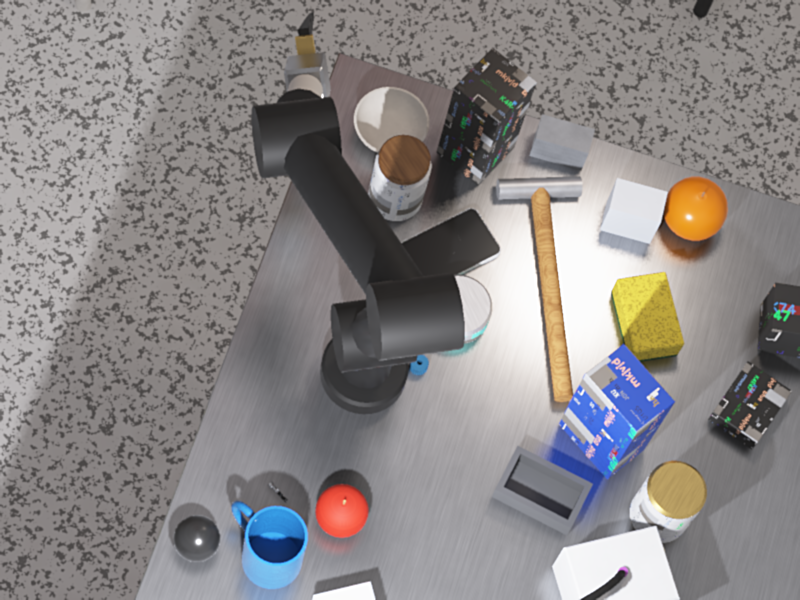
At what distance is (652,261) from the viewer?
2943 millimetres

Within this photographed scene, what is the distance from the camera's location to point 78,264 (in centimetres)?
381.1

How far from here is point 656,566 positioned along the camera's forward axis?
106.05 inches

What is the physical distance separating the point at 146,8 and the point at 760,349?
155.3 centimetres

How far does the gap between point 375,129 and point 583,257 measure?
32.2 cm

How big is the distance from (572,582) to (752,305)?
48.3 centimetres

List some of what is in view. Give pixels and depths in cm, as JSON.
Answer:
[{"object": "block", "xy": [562, 142], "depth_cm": 293.7}, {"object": "ball", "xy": [196, 538], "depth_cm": 267.8}]

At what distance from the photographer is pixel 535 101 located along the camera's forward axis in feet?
13.20

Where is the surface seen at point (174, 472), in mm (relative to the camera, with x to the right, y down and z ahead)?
(-370, 283, 3690)

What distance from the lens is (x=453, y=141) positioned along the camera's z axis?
2.91 metres

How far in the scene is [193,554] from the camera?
2.68 metres

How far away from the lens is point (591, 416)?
2.74 meters

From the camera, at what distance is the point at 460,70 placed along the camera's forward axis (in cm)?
403.2

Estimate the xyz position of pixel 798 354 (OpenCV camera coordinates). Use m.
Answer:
(0.514, 0.070, 2.902)

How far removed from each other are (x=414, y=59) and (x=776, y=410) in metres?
1.39

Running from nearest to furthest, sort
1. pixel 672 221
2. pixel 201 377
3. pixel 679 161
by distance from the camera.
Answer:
pixel 672 221, pixel 201 377, pixel 679 161

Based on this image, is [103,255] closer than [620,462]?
No

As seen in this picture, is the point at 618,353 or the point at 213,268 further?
the point at 213,268
